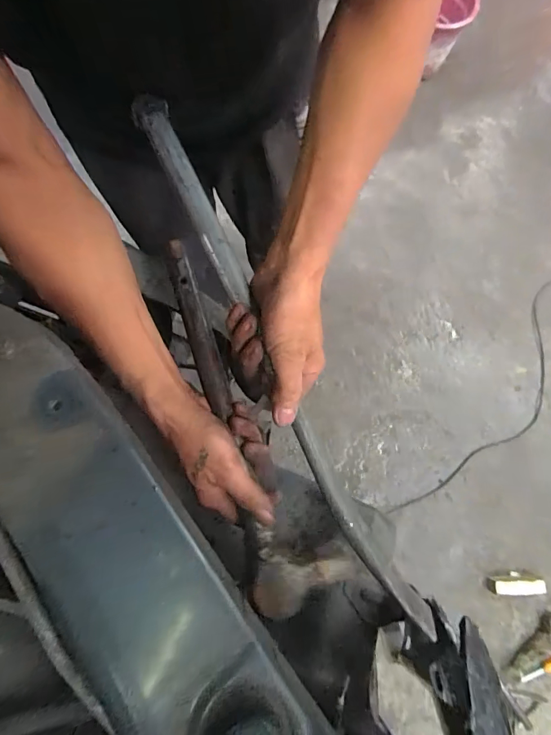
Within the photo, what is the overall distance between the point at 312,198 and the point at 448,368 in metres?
1.116

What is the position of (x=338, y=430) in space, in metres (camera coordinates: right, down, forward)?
(0.199, 0.201, 1.202)

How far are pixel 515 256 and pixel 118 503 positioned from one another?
1562 millimetres

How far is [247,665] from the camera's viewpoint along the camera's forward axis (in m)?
0.169

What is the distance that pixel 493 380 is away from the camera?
126.6cm

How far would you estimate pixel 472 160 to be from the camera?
4.709ft

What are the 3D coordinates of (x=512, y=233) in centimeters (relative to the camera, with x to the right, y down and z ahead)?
(85.5, -48.2, 136.6)

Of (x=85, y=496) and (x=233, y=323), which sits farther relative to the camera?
(x=233, y=323)

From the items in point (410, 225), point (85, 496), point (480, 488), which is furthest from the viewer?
point (410, 225)

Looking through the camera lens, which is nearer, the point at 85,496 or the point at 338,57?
the point at 85,496

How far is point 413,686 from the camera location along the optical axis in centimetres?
52.1

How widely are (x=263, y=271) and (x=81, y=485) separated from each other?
0.219 m

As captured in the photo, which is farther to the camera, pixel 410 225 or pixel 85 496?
pixel 410 225

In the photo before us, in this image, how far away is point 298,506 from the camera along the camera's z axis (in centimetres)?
43.4

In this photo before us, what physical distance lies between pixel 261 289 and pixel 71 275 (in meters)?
0.158

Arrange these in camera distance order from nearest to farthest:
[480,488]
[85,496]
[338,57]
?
[85,496]
[338,57]
[480,488]

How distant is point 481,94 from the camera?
1535 millimetres

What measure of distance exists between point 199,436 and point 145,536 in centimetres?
14.5

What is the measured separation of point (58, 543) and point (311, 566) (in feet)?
0.762

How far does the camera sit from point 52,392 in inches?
8.04

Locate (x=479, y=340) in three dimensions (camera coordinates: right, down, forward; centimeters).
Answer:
(69.9, -9.2, 130.1)

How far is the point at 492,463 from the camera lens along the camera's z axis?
1.218m

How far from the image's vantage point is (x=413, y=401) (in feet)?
4.087
